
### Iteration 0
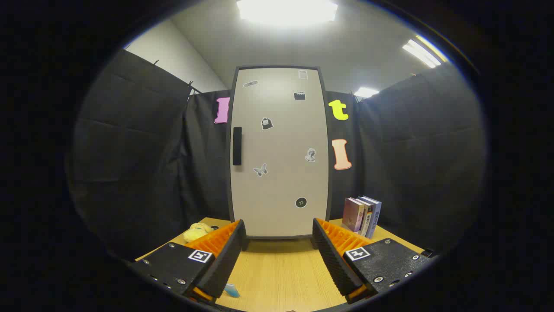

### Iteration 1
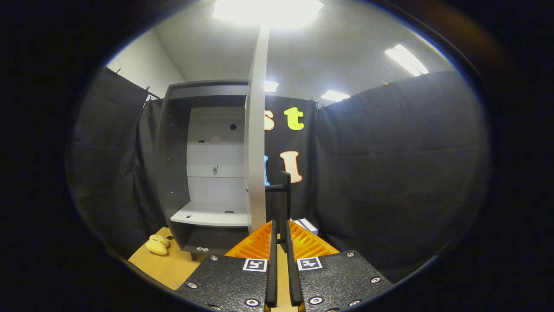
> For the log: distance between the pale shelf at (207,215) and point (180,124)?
They're about 15.2 cm apart.
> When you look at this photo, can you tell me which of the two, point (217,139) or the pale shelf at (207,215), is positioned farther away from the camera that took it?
The more distant is point (217,139).
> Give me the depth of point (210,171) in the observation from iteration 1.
I'd estimate 20.8 cm.
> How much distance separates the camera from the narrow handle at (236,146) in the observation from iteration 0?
Looks like 44.1 cm.
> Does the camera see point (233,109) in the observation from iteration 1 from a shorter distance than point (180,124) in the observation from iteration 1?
no
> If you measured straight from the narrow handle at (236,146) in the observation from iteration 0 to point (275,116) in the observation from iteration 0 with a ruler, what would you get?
17.2 cm or so.
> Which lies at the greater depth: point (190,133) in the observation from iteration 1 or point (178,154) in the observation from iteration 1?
Point (190,133) in the observation from iteration 1 is the farther one.
